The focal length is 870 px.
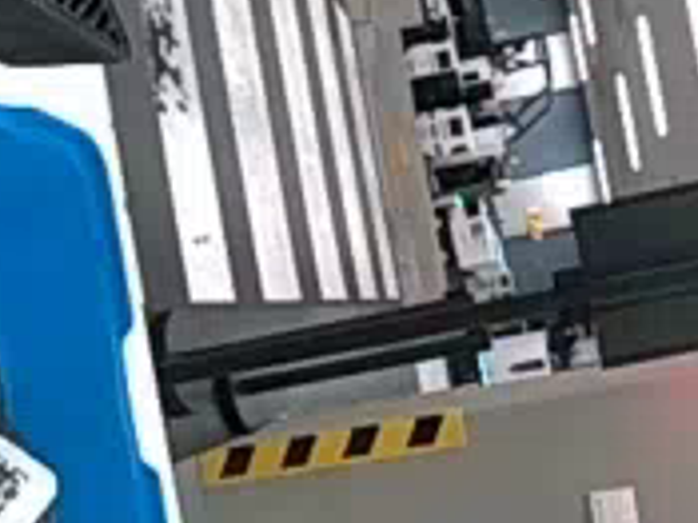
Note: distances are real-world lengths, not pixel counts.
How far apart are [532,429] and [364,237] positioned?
136.40 inches

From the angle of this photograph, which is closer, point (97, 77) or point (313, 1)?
point (97, 77)

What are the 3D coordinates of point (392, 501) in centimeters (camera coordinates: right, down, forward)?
(13.0, 69.0, 246.8)

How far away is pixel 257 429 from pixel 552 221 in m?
8.319

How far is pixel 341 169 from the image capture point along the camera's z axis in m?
5.364

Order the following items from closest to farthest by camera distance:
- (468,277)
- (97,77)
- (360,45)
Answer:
(97,77)
(360,45)
(468,277)

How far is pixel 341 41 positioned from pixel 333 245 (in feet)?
7.054

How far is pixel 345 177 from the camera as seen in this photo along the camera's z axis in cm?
540.4

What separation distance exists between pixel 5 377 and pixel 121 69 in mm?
2256

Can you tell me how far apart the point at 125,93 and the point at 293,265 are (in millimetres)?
1413

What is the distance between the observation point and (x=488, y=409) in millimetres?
2439

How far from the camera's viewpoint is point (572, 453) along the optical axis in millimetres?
2370

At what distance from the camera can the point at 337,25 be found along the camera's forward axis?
6.269m

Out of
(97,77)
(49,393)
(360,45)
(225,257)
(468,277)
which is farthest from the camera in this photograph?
(468,277)

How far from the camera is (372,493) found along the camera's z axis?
248.2 cm

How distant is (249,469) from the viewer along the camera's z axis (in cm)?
256.7

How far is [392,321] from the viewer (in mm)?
1749

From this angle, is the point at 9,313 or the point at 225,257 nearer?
the point at 9,313

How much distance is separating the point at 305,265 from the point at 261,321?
0.735 m

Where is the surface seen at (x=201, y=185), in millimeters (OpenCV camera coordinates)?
(-498, -259, 3081)

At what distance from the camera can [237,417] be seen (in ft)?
9.696

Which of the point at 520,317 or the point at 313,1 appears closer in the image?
the point at 520,317

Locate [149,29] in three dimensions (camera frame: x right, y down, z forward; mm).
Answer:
(-623, -735, 2874)
